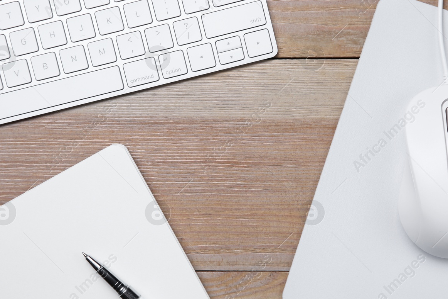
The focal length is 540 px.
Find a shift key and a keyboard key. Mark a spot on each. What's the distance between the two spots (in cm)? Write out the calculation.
Shift key: pixel (233, 19), depth ~ 35.8 cm
Keyboard key: pixel (53, 93), depth ~ 35.8 cm
Offset across the image ~ 12.9 cm
Depth offset = 35.8 - 35.8 = 0.0 cm
Straight-line distance = sqrt(offset across the image**2 + depth offset**2) = sqrt(12.9**2 + 0.0**2) = 12.9 cm
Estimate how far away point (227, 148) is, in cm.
36.7
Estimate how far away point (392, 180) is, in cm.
35.8
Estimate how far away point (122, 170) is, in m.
0.36
